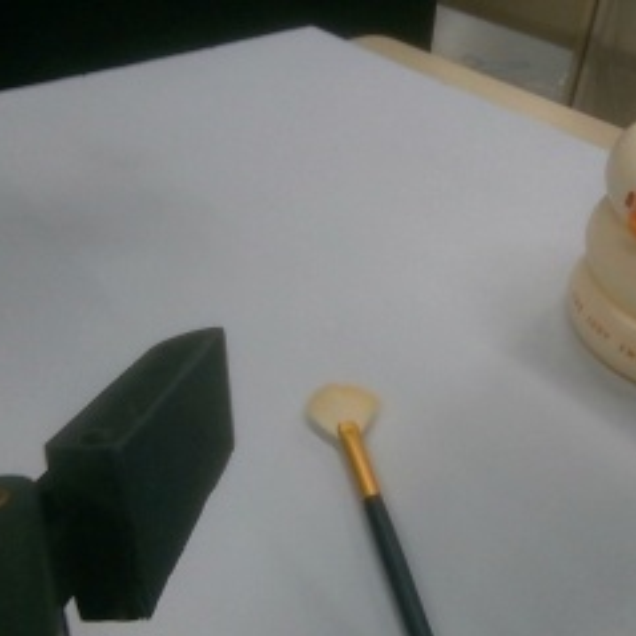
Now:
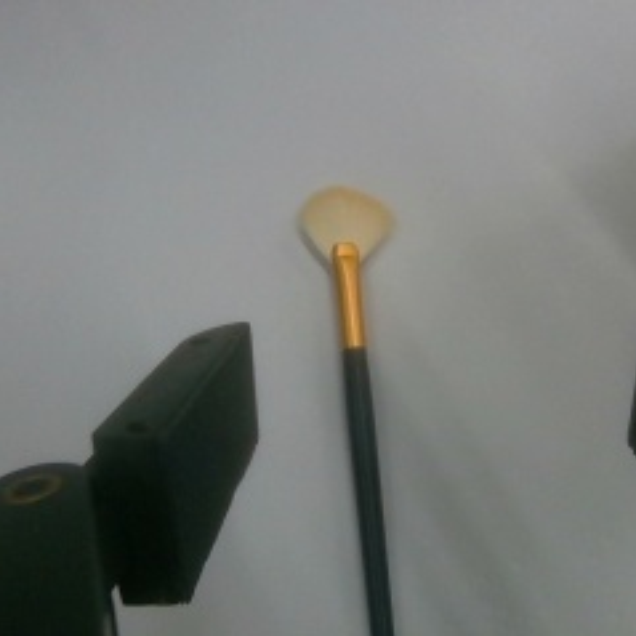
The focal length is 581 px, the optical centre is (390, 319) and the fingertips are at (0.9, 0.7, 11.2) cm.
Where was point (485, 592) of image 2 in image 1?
out of view
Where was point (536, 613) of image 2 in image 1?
out of view
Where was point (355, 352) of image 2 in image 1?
[373, 499]
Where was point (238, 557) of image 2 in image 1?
out of view
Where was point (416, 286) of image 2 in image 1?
[409, 444]
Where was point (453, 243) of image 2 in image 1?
[430, 409]
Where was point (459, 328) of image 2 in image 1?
[451, 469]
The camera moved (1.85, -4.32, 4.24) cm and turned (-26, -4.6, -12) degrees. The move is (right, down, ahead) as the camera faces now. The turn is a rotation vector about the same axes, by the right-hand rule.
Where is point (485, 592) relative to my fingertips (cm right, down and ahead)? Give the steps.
In image 1: out of view, so can't triangulate
Depth ≈ 16.1 cm
Right of the camera = (x - centre x) * depth / focal length = (485 - 390) * 16.1 / 581 = 2.6 cm
Down from the camera = (y - centre y) * depth / focal length = (592 - 319) * 16.1 / 581 = 7.6 cm
Offset = (right, down, depth) - fingertips = (2.6, 7.6, 16.1) - (0.9, 0.7, 11.2) = (1.7, 6.9, 4.9) cm
Is that point where the fingertips would close? no
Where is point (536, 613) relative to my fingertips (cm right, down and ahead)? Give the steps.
In image 1: out of view, so can't triangulate
Depth ≈ 16.0 cm
Right of the camera = (x - centre x) * depth / focal length = (536 - 390) * 16.0 / 581 = 4.0 cm
Down from the camera = (y - centre y) * depth / focal length = (613 - 319) * 16.0 / 581 = 8.1 cm
Offset = (right, down, depth) - fingertips = (4.0, 8.1, 16.0) - (0.9, 0.7, 11.2) = (3.1, 7.4, 4.8) cm
Is that point where the fingertips would close? no
